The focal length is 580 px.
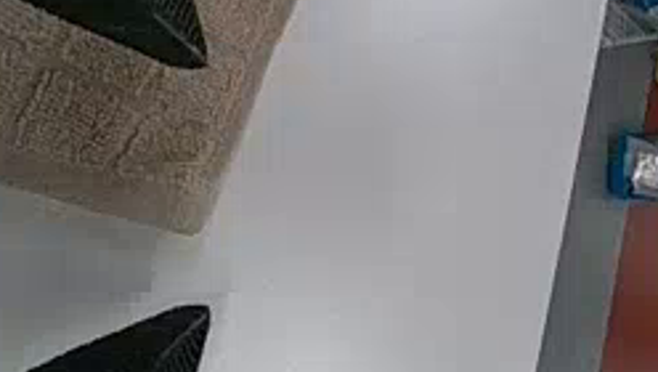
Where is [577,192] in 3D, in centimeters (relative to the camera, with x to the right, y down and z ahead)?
(77.7, 2.1, 171.1)

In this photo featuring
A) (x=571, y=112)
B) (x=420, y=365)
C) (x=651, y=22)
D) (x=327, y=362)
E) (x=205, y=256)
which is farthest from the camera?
(x=651, y=22)

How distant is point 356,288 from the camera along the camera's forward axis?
24.7cm

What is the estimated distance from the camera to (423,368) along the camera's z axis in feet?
0.884

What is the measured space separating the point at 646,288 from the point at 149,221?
2.211 metres

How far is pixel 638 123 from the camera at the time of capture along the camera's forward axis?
1.918m

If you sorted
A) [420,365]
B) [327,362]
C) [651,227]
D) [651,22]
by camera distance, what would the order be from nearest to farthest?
1. [327,362]
2. [420,365]
3. [651,22]
4. [651,227]

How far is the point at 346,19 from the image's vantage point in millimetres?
241

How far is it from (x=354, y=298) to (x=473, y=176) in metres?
0.091

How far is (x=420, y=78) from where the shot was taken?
26.4 cm

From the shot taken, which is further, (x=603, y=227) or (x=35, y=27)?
(x=603, y=227)

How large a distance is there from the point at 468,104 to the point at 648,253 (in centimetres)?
206.7

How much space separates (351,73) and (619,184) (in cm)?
180.2

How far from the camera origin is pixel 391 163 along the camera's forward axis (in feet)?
0.841

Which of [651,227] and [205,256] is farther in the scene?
[651,227]

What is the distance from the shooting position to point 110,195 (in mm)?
191

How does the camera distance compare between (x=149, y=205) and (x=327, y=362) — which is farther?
(x=327, y=362)

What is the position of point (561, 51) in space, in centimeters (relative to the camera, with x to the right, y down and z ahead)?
(13.8, -8.0, 32.6)

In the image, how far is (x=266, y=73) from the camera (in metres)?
0.222

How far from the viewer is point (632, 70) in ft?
6.175

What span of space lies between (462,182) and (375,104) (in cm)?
6.5

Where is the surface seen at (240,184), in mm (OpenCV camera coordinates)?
(-31, -1, 217)

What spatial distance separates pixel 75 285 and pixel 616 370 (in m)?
2.096
